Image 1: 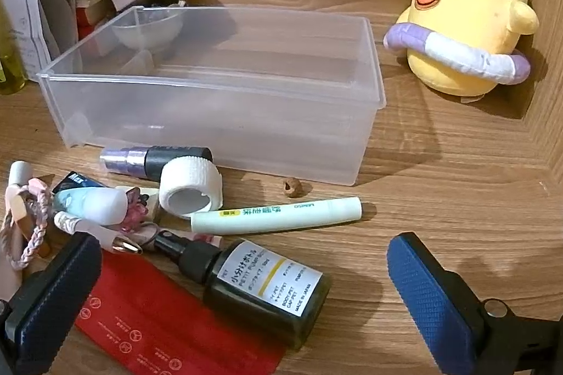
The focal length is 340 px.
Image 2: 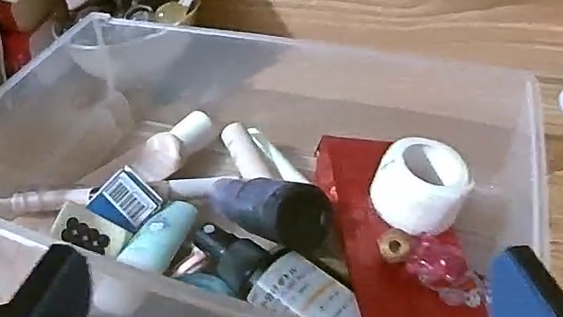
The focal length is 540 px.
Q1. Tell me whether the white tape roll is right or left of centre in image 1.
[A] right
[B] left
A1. B

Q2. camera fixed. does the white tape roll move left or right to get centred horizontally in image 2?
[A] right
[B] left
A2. B

